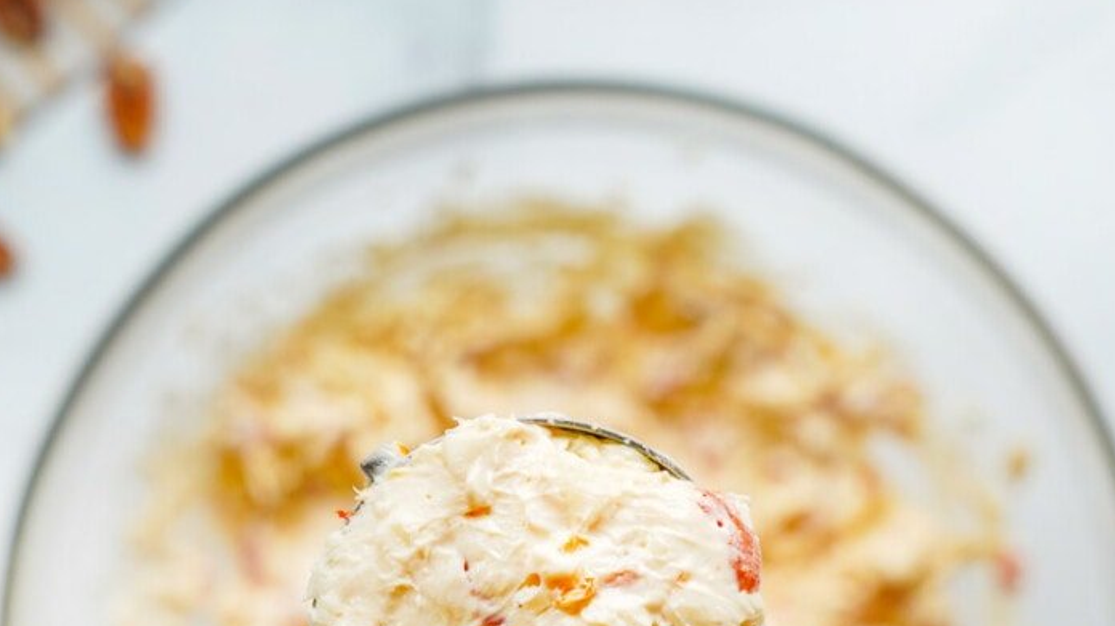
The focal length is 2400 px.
The red pimento piece at pixel <736, 538> length? Measure in cm. Leave out the unit. 1.4
How far from the camera would you say the glass bowl rim is? Measure in cm. Leave out the unit. 41.9
Tell me: the clear glass bowl at pixel <838, 280> or the red pimento piece at pixel <736, 538>, which is nearer the camera? red pimento piece
